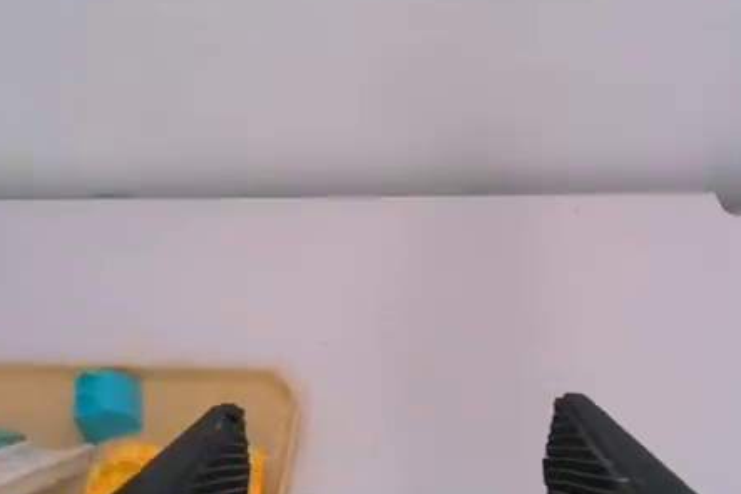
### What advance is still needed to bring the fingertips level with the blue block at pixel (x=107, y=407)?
223 mm in the pointing direction.

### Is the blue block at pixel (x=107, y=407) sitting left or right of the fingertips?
Left.

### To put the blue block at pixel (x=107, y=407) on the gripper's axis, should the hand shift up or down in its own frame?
Move down.

